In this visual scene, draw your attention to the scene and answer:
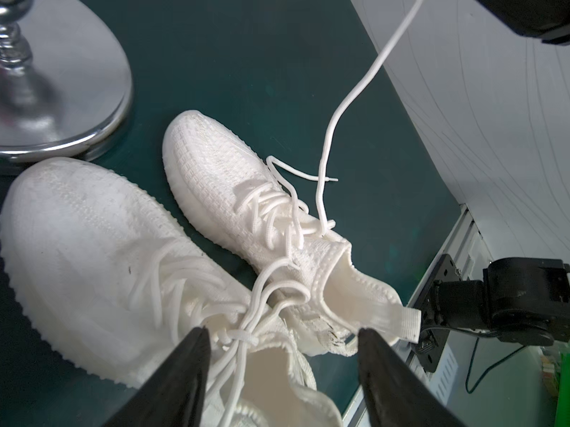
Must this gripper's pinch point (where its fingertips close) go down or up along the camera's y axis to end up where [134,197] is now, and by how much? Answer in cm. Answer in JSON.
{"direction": "up", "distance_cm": 5.8}

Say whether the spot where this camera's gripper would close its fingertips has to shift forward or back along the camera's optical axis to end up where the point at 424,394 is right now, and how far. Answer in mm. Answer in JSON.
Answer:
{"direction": "back", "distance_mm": 33}

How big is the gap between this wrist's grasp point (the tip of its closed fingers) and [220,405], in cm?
6.5

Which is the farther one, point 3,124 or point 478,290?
point 478,290

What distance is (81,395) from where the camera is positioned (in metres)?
0.147

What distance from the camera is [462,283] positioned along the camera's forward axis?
0.349 metres

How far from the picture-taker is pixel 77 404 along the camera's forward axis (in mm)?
145

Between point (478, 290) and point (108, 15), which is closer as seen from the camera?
point (108, 15)

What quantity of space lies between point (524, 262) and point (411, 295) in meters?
0.134

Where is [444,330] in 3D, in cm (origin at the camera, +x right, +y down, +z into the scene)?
(23.3, 15.9, 35.5)

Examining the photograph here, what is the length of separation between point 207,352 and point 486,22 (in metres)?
0.678

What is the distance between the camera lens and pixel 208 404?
0.124m

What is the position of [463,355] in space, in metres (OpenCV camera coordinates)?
(0.283, 0.210, 0.386)

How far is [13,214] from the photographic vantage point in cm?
12.8

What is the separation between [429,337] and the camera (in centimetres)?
33.6

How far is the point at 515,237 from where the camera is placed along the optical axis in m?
0.551

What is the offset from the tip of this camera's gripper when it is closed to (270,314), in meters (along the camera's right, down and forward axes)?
(-0.009, 0.013, 0.060)

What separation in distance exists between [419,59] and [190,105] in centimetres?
55.7

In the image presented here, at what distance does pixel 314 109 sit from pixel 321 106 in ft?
0.061

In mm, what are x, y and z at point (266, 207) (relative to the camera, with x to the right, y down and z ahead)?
(-15, -5, 192)

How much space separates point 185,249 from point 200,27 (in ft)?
0.815

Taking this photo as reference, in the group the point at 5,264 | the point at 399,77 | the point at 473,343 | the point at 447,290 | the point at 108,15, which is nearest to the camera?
the point at 5,264

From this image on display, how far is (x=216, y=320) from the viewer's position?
0.469ft

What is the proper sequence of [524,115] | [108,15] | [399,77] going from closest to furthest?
[108,15] → [524,115] → [399,77]

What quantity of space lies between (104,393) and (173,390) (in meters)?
0.130

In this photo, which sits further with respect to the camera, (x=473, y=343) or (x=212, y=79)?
(x=473, y=343)

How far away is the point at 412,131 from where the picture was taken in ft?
1.704
